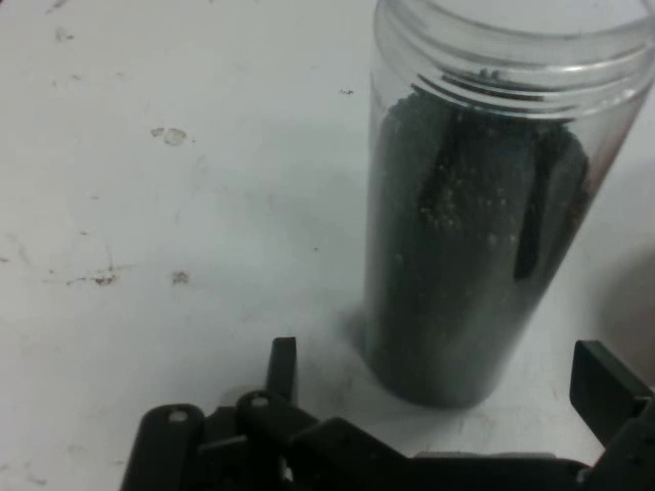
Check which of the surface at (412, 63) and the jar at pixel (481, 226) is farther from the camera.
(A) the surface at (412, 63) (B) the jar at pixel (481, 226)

(B)

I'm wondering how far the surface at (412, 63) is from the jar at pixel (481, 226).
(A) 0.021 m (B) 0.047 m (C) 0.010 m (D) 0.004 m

(B)

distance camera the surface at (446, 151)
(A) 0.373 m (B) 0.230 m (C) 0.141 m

(C)

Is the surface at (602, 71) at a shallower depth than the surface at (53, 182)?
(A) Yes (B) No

(A)

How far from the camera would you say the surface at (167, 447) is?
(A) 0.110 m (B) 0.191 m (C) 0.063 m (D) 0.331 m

(A)

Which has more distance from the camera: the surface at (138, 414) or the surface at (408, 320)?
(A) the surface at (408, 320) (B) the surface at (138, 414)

(B)

